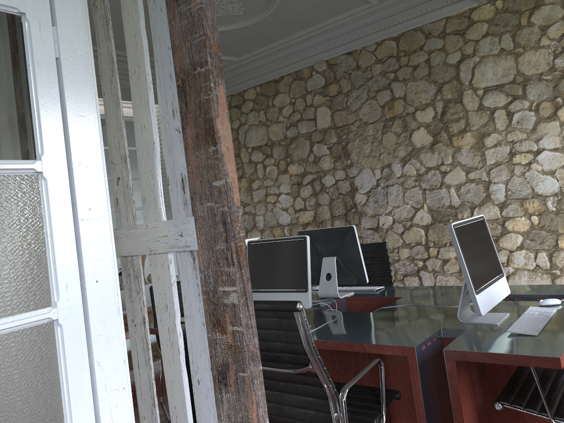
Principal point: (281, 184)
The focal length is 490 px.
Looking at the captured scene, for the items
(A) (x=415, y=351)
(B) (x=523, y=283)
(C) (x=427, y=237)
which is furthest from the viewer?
(C) (x=427, y=237)

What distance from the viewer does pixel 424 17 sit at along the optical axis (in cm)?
407

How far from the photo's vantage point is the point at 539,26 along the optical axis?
359cm

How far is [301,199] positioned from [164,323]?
3233mm

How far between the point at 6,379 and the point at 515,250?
352 cm

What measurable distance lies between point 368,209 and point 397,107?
967 millimetres

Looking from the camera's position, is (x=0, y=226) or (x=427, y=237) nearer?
(x=0, y=226)

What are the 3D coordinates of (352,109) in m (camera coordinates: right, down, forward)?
(0.67, -0.70, 4.59)

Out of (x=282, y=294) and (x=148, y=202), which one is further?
(x=282, y=294)

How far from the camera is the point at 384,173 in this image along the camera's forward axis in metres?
4.41

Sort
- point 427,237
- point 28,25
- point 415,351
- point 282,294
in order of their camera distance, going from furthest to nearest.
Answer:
point 427,237, point 282,294, point 415,351, point 28,25

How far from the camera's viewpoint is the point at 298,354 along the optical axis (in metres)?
1.95

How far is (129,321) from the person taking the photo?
6.57 feet

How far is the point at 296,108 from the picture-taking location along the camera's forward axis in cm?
500

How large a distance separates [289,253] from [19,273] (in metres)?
1.74

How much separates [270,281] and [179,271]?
125 centimetres

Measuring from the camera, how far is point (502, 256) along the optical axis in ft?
12.5

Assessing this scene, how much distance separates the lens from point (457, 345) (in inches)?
78.4

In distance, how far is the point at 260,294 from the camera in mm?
3007

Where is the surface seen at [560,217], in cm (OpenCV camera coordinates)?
(203, 24, 355)

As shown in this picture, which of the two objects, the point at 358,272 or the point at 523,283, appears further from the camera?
the point at 523,283

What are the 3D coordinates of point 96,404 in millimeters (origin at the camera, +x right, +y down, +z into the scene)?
(-559, 662, 1466)

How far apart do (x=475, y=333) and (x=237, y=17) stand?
3.01 metres
